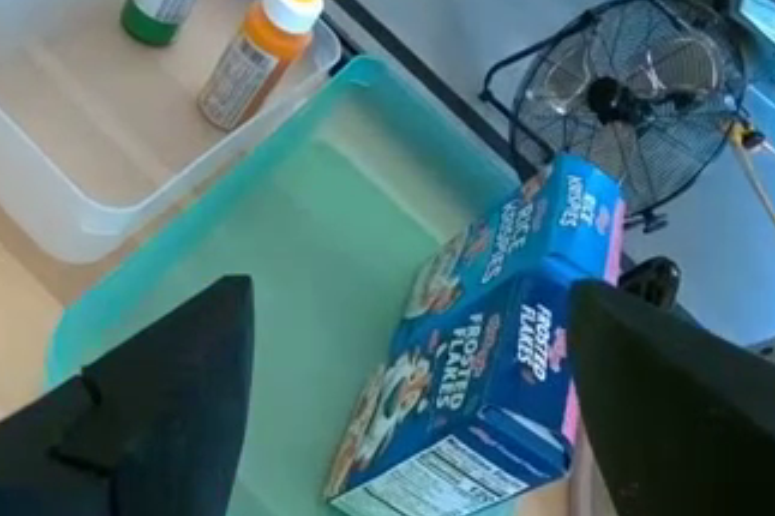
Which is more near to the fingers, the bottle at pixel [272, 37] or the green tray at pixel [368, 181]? the bottle
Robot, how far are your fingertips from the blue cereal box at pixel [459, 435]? 19.0 centimeters
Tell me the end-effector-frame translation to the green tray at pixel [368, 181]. right: 0.1 centimeters; down: 11.4 centimeters; forward: 35.2 centimeters
